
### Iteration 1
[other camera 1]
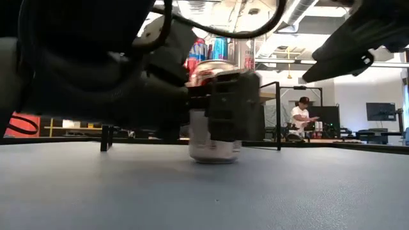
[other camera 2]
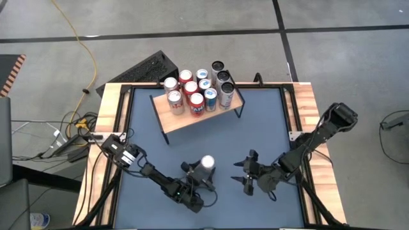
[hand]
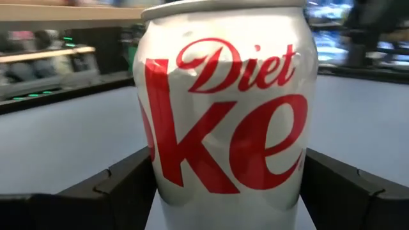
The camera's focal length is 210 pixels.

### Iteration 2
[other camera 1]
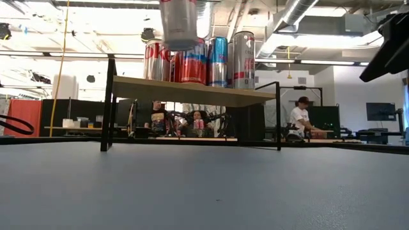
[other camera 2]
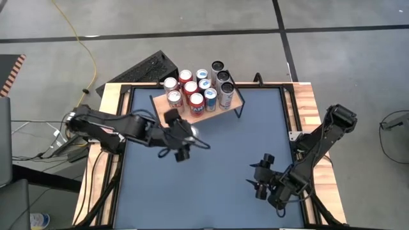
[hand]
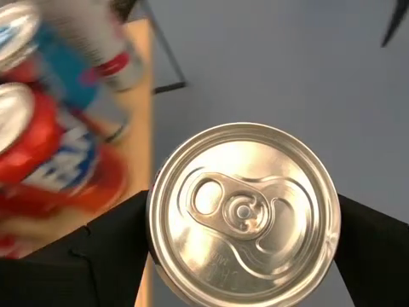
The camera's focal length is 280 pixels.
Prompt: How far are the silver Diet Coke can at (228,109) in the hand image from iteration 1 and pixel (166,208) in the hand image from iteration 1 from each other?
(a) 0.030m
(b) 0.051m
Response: b

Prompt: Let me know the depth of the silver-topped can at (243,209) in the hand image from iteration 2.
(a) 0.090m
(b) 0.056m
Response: a

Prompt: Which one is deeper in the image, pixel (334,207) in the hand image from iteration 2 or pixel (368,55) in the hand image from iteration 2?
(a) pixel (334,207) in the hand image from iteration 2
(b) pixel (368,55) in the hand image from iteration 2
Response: b

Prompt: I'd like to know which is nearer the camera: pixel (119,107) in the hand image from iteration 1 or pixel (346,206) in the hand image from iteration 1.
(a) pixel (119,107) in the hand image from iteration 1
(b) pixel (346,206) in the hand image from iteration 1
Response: b

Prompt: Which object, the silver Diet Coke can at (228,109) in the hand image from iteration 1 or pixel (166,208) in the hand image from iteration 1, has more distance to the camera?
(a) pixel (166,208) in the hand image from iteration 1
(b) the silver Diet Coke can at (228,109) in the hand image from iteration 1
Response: a

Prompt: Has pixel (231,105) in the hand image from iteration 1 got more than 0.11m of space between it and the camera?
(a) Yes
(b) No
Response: b

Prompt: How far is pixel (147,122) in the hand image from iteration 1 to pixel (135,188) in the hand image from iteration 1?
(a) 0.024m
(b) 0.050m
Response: a

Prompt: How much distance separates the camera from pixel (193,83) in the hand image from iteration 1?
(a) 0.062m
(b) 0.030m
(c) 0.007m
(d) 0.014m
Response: a

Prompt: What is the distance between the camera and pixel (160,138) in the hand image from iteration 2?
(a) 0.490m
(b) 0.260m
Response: a

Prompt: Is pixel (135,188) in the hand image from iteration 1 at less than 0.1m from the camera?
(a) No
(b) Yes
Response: b

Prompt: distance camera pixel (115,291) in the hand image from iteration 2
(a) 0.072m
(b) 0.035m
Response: a

